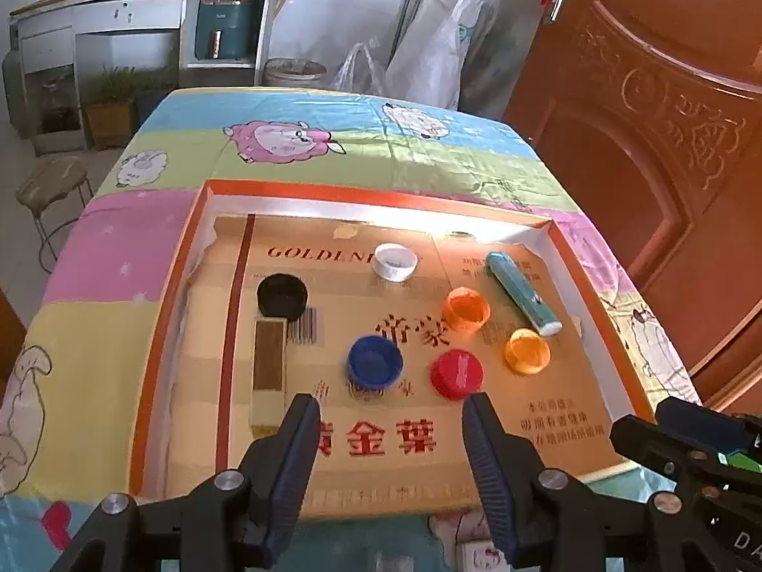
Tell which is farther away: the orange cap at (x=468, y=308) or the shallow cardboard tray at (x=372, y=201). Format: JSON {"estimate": "shallow cardboard tray"}
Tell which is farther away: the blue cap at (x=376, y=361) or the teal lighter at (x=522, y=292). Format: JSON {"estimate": "teal lighter"}
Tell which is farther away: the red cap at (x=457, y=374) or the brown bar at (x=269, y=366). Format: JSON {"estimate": "red cap"}
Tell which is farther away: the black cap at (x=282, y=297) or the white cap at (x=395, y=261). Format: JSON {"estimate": "white cap"}
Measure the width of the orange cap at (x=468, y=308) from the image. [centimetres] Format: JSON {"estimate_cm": 3.3}
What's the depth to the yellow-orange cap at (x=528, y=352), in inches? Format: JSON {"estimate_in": 9.8}
